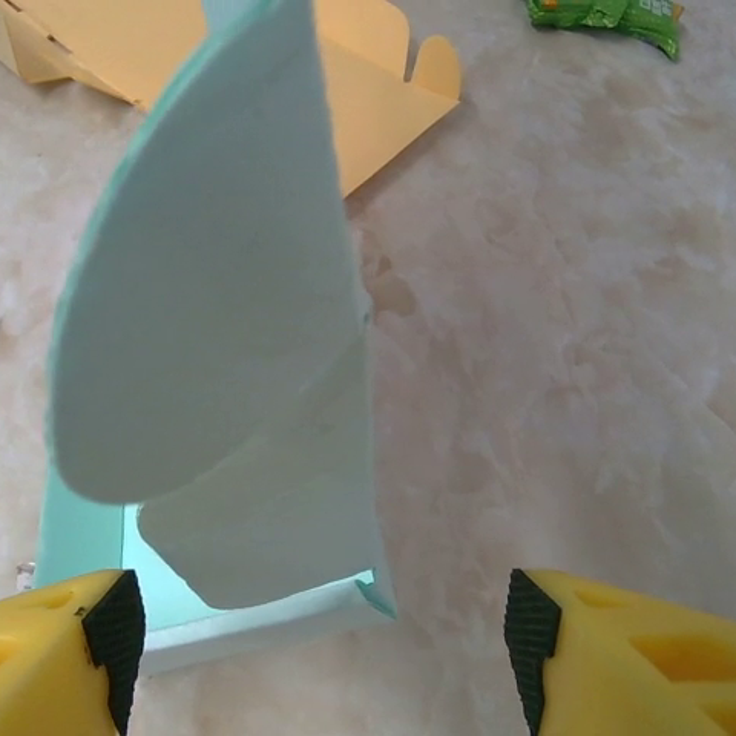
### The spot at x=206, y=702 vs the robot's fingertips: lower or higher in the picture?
lower

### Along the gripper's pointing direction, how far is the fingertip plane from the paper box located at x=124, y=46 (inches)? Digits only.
14

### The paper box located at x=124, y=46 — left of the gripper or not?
yes

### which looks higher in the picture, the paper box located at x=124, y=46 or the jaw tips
the paper box located at x=124, y=46

